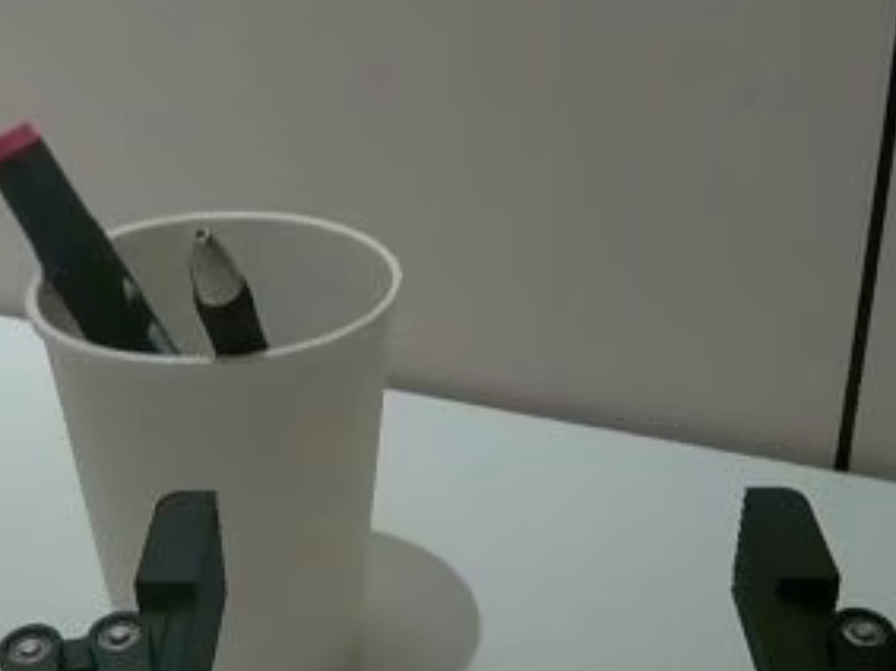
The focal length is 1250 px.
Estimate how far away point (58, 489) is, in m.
0.423
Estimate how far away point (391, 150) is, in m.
0.456
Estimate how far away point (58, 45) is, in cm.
49.5
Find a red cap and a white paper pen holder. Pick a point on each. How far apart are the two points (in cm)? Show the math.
Red cap: pixel (14, 147), depth ≈ 29.0 cm
White paper pen holder: pixel (216, 451), depth ≈ 27.2 cm
Offset across the image ≈ 8.4 cm
Depth offset = 29.0 − 27.2 = 1.8 cm
Total distance = √(offset across the image² + depth offset²) = √(8.4² + 1.8²) = 8.6 cm
